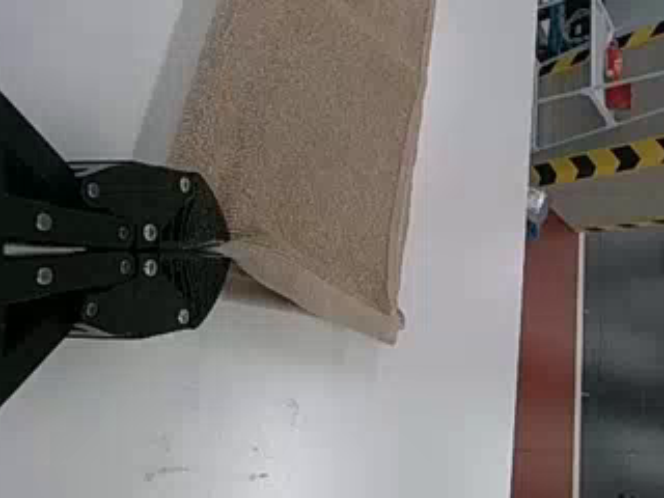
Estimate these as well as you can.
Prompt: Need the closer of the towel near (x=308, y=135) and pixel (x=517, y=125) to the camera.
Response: The towel near (x=308, y=135)

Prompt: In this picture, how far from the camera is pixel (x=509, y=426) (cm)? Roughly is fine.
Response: Approx. 40 centimeters

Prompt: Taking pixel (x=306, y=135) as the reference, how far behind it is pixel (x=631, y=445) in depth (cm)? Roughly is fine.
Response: Approx. 299 centimeters

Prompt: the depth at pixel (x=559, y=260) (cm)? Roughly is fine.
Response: Approx. 256 centimeters

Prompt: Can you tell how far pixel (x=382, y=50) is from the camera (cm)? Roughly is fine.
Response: Approx. 32 centimeters

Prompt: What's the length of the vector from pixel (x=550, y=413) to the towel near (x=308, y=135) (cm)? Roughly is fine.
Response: Approx. 255 centimeters

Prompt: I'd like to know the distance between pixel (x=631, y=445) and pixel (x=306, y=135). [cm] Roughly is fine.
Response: Approx. 412 centimeters

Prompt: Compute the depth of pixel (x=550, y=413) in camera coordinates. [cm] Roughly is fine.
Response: Approx. 231 centimeters

